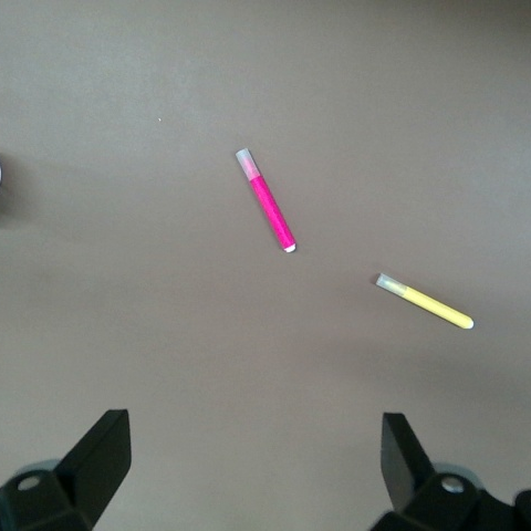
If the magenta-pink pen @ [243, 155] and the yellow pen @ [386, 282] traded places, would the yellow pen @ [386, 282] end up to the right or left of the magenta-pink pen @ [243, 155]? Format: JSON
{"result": "left"}
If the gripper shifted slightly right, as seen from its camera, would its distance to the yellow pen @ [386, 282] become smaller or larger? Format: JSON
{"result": "smaller"}
